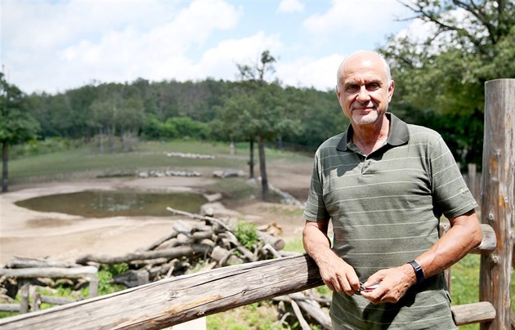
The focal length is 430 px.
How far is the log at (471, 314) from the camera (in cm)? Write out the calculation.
Endpoints: (453, 316), (495, 309)
Real size ≈ 28.6 cm
Size in pixels = √((495 - 453)² + (316 - 309)²) = 43 px
Distance = focal length × real size / size in pixels = 430 × 28.6 / 43 = 286.0 cm
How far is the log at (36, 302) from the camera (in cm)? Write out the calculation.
Endpoints: (37, 292), (35, 311)
Real size ≈ 31.6 cm
Size in pixels = √((37 - 35)² + (311 - 292)²) = 19 px
Distance = focal length × real size / size in pixels = 430 × 31.6 / 19 = 715.2 cm
